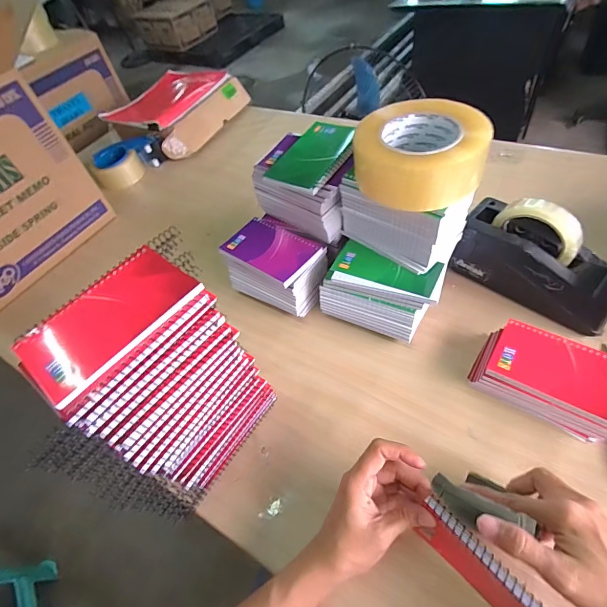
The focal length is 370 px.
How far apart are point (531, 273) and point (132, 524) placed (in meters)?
1.54

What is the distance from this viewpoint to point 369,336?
20.68 inches

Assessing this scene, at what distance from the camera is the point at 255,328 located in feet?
1.78

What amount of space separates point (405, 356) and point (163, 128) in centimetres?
79.3

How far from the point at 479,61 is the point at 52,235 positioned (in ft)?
6.81

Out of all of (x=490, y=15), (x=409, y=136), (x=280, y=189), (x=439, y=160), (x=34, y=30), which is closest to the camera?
(x=439, y=160)

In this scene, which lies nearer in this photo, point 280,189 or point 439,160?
point 439,160

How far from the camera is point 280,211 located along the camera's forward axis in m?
0.54

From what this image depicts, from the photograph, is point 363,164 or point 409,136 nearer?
point 363,164

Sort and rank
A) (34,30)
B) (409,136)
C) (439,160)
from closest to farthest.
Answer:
(439,160) < (409,136) < (34,30)

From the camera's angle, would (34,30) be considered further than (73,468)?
Yes

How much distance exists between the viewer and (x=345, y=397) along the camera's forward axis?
0.47m

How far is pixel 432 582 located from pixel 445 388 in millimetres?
198

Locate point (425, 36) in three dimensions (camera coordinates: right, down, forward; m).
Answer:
(0.628, -1.377, 1.906)

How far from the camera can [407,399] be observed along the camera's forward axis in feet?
1.49

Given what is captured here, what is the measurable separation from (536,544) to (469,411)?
0.18m

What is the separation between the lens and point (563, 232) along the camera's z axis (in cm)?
44.3

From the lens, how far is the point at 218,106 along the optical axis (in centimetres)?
99.0

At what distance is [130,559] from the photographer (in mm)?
1320

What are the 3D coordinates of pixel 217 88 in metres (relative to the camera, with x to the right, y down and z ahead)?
(-0.232, -0.581, 1.002)

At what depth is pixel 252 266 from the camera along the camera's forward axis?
1.683 ft

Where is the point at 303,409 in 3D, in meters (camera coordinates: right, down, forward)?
(0.000, 0.134, 0.470)

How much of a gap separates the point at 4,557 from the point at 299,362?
1693 mm
